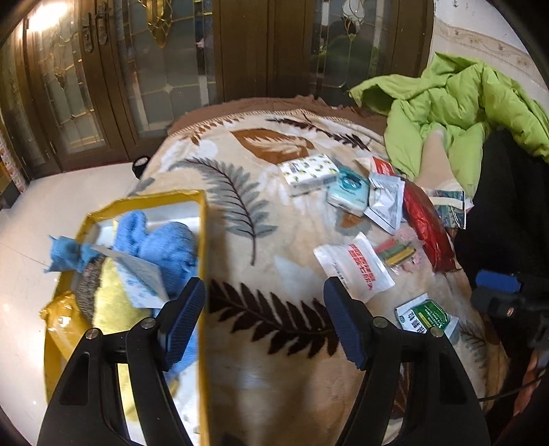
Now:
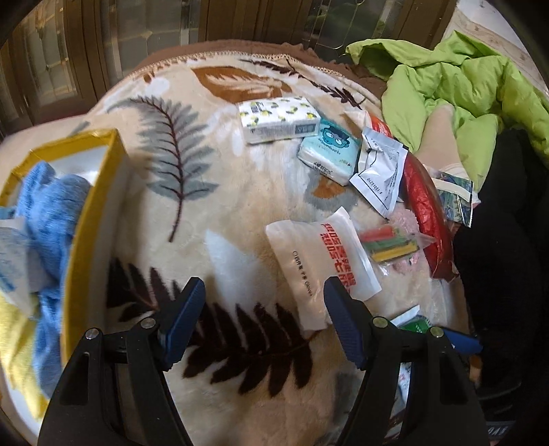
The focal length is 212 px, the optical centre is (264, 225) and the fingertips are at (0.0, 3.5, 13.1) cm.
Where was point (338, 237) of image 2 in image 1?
[360, 251]
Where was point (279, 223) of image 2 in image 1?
[322, 247]
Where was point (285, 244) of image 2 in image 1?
[327, 259]
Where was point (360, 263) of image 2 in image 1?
[377, 266]
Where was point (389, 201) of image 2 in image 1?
[394, 222]
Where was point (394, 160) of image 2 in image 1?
[394, 192]
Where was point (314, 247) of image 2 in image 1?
[345, 259]
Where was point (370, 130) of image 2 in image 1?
[374, 174]
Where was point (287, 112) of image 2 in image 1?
[316, 170]
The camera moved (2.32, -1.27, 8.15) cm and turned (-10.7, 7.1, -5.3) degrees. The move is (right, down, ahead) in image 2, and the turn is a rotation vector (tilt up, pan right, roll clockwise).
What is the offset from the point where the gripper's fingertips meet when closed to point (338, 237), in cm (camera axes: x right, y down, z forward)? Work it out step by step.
Match in image 1: (360, 251)
Lens distortion: too large to triangulate
Depth by eye ~ 14.7 cm
Right of the camera ~ 5.3 cm
Down from the camera ~ 0.9 cm
From the fingertips = (right, down, depth) - fingertips = (5.3, 0.9, 14.7) - (0.0, 3.5, 13.1) = (5.3, -2.6, 1.6) cm
Would the fingertips close on that exact spot? no
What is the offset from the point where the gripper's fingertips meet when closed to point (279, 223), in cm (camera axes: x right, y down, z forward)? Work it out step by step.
Match in image 1: (322, 247)
Lens distortion: too large to triangulate
Depth by eye ~ 14.1 cm
Right of the camera = (x - centre x) * depth / focal length = (279 - 264) * 14.1 / 212 = 1.0 cm
Down from the camera = (y - centre y) * depth / focal length = (223 - 225) * 14.1 / 212 = -0.1 cm
From the fingertips = (right, down, depth) - fingertips = (1.0, -0.1, 14.1) - (0.0, 3.5, 13.1) = (1.0, -3.6, 1.0) cm
Would the fingertips close on that exact spot? no
